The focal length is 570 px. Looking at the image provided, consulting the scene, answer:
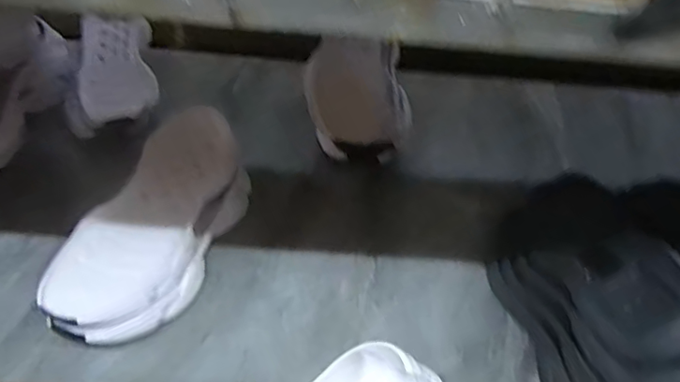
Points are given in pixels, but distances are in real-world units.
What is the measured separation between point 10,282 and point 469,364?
18.49 inches

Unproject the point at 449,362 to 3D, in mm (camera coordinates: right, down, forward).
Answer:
(105, 166, 547)

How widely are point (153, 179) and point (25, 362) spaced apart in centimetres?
21.1

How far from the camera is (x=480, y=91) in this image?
1.02m

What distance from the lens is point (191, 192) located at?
2.043 feet

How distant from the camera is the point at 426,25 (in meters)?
0.28

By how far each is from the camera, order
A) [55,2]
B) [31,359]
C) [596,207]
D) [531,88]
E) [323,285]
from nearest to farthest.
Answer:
[55,2] → [31,359] → [323,285] → [596,207] → [531,88]

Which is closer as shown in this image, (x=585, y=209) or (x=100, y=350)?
(x=100, y=350)

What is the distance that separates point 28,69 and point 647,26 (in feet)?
2.43

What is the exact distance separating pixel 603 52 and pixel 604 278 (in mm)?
292

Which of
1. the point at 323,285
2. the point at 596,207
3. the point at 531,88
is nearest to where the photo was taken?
the point at 323,285

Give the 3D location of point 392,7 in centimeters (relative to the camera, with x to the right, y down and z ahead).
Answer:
(2.6, -8.9, 27.5)

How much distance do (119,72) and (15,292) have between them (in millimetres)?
365

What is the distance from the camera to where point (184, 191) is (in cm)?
62.0

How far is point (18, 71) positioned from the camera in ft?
2.42

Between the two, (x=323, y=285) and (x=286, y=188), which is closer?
(x=323, y=285)

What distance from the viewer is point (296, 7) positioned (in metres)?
0.27

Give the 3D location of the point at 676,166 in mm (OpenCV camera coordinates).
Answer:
(491, -36, 826)

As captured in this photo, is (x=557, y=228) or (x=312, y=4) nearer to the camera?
(x=312, y=4)

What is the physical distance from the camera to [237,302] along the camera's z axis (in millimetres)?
588

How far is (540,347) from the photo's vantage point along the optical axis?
53.2cm

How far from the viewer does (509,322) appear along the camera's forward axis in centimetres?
59.9

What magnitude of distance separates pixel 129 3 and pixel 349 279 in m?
0.42
